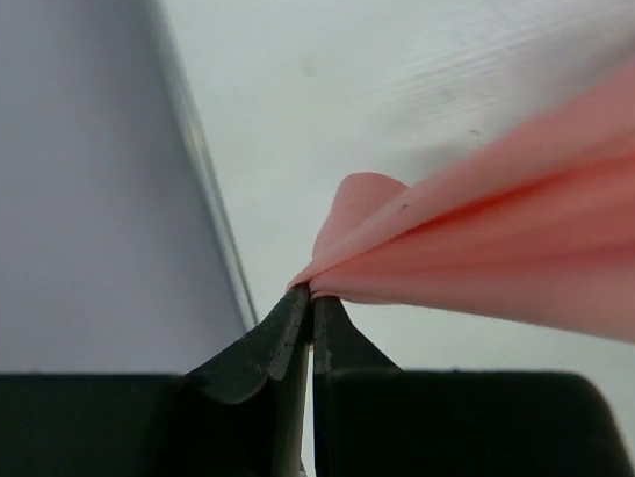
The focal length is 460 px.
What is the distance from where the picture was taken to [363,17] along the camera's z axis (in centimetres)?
26.6

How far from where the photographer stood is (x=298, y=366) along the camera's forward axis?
83 millimetres

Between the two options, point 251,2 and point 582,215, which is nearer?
point 582,215

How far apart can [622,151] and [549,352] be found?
0.166 metres

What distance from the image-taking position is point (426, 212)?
0.159 m

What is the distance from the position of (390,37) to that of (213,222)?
200 millimetres

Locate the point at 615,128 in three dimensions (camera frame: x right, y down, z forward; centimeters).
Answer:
(10.2, -3.8, 15.1)

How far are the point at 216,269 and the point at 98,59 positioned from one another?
18.1cm

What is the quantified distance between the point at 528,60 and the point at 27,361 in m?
0.329

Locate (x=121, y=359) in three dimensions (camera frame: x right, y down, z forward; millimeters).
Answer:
(-139, 86, 324)

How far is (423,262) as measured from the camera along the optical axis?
161 mm

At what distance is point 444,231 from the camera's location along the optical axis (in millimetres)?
162

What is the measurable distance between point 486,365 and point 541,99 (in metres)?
0.173

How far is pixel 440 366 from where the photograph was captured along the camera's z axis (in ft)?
1.047

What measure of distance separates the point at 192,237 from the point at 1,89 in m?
0.164

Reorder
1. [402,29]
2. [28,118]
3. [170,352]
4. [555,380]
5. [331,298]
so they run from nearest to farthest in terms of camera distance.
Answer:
[555,380], [331,298], [402,29], [28,118], [170,352]

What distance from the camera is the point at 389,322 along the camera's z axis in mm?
327

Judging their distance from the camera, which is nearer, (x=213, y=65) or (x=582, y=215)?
(x=582, y=215)

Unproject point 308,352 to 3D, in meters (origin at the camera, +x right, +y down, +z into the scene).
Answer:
(-0.002, 0.022, 0.088)

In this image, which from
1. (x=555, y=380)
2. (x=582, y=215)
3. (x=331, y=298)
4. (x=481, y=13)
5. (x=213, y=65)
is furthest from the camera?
(x=213, y=65)

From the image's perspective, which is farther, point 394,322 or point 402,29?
point 394,322

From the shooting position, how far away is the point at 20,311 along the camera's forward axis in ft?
0.877

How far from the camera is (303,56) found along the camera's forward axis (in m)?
0.291
